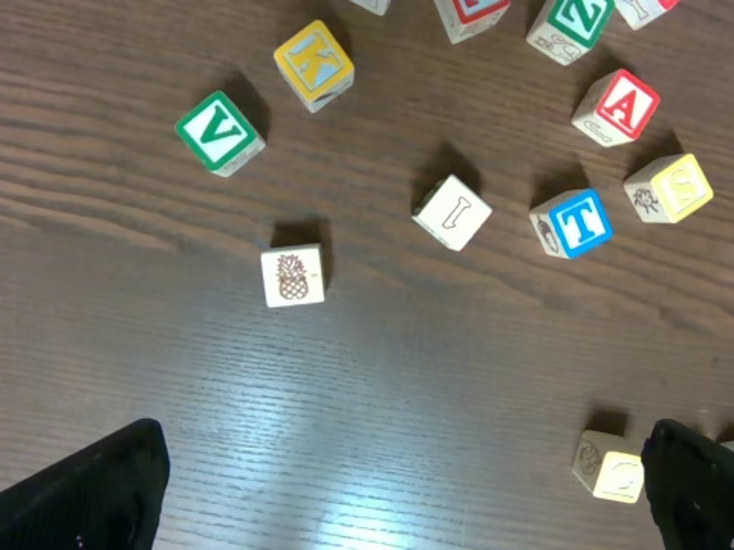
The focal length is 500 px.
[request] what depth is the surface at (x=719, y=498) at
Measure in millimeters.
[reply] About 68 millimetres
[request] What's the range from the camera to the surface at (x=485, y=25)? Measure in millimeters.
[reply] About 269 millimetres
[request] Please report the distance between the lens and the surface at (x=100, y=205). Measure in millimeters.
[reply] About 285 millimetres
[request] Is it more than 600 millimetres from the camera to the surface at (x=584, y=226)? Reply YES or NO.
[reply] NO
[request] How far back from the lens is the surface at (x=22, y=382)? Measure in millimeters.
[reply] About 295 millimetres
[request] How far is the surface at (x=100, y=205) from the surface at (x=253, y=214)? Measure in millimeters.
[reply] About 83 millimetres
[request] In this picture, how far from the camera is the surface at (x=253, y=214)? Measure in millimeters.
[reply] About 289 millimetres
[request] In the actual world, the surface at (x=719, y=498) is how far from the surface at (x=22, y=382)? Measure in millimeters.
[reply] About 336 millimetres
